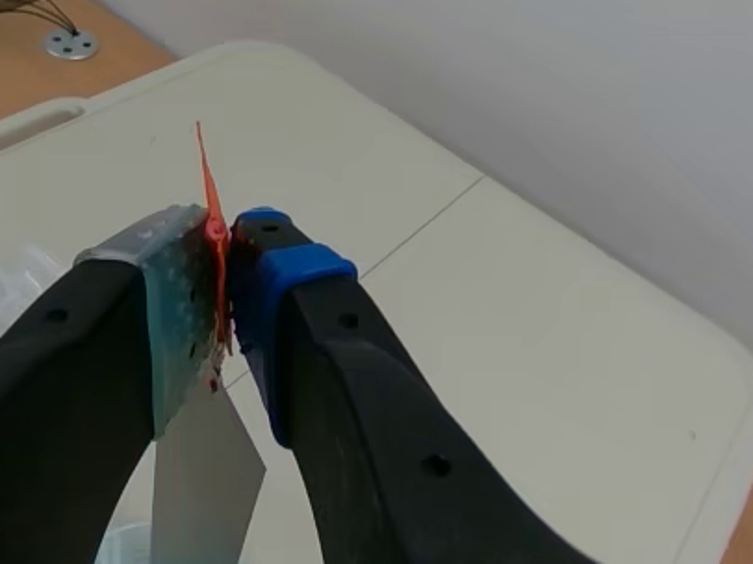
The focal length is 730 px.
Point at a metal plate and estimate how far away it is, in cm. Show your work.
Location: (63, 45)
Edges: (43, 40), (95, 48)
Size in the image = √((95 − 43)² + (48 − 40)²) = 53 px
Real size ≈ 7.1 cm
Depth = focal length × real size ÷ size in the image = 730 × 7.1 ÷ 53 = 97.8 cm
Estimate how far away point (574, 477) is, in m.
0.44
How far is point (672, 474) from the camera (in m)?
0.45
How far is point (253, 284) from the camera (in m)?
0.11
